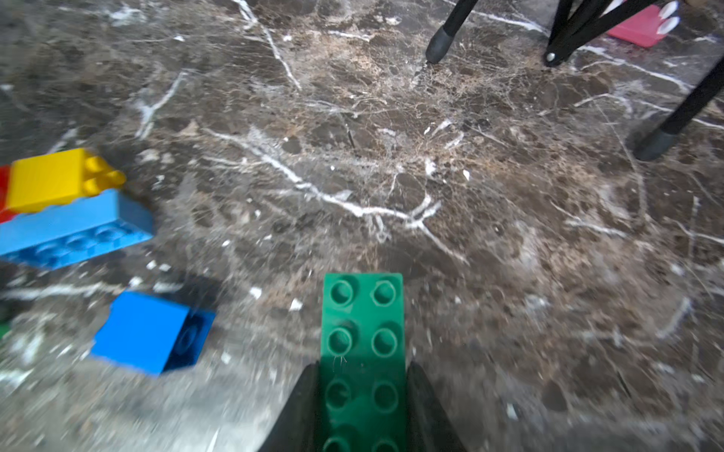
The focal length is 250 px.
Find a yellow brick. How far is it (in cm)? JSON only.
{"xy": [64, 170], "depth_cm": 15.7}
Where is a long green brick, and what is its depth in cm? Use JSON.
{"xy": [363, 410], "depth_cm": 8.5}
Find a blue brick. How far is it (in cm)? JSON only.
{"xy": [121, 225], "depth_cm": 15.6}
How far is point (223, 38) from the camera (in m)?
0.24
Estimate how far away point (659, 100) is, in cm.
24.8
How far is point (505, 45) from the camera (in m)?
0.26
